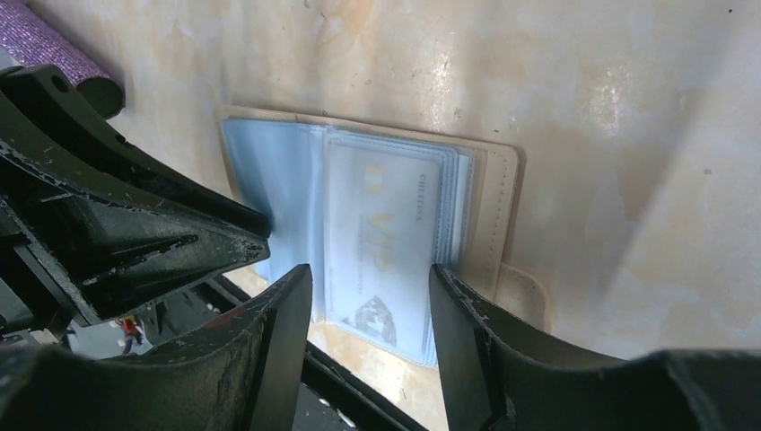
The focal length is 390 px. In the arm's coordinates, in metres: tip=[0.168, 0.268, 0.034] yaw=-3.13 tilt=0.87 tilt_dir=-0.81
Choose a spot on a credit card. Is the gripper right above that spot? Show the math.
Credit card: pixel (386, 238)
Spot straight below the gripper: (397, 258)
Offset right in the picture ~ -0.005 m
Offset up in the picture ~ 0.008 m
Picture right, in the arm's axes = (cos(yaw), sin(yaw)) = (cos(-3.13), sin(-3.13)) = (-1.000, -0.012)
Picture up, in the arm's axes = (-sin(yaw), cos(yaw)) = (0.012, -1.000)
Move = offset right * picture right + offset up * picture up = -0.005 * (-1.000, -0.012) + 0.008 * (0.012, -1.000) = (0.005, -0.008) m
New position = tip + move = (0.168, 0.268) + (0.005, -0.008) = (0.173, 0.260) m
Distance to move = sqrt(0.005**2 + (-0.008)**2) = 0.009 m
Lined up (within 0.02 m)? 0.009 < 0.02, so yes
